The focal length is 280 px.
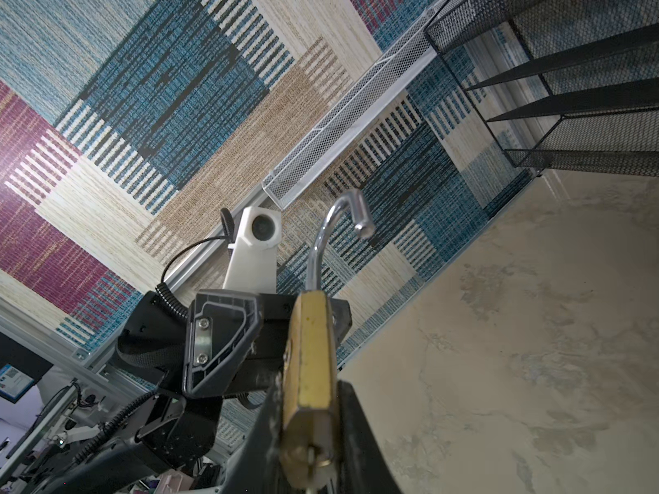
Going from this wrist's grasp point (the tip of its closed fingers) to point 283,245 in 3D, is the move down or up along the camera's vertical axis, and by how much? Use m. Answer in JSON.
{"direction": "up", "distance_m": 0.053}

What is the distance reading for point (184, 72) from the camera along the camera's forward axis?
47.8 cm

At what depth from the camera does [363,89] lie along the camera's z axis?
489 millimetres

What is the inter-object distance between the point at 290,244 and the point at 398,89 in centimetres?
34.8

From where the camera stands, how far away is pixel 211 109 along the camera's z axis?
505 millimetres

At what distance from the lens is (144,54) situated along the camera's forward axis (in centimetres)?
45.6

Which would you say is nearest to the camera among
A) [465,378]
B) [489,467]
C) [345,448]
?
[345,448]

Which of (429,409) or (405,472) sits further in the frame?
(429,409)

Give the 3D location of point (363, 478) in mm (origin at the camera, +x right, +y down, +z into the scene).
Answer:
(6, 42, 55)

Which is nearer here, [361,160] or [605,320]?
[605,320]

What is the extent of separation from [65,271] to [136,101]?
0.344 m

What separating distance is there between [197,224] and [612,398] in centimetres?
65.4

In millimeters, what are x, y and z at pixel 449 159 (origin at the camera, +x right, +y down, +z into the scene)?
(268, -186, 645)

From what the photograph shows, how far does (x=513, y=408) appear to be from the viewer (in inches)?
15.01

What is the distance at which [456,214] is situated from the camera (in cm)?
68.5

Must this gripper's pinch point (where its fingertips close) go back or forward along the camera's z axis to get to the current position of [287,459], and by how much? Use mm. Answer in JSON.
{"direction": "back", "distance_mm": 31}

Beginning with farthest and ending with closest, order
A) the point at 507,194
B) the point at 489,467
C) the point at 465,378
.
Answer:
the point at 507,194 → the point at 465,378 → the point at 489,467

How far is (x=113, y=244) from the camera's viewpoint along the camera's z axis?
1.724 feet

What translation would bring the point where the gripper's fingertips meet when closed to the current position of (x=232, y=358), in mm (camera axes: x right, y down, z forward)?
(-48, 11, 62)

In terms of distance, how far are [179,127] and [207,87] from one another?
8.7 centimetres

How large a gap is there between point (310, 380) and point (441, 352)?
0.495 meters

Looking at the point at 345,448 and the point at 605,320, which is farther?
the point at 605,320

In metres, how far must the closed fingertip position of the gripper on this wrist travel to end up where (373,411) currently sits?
0.487

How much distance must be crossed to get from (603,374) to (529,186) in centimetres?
39.6

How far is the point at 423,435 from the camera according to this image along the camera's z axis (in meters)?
0.431

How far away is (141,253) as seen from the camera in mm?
543

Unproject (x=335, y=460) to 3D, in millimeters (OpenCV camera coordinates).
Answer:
(1, 45, 64)
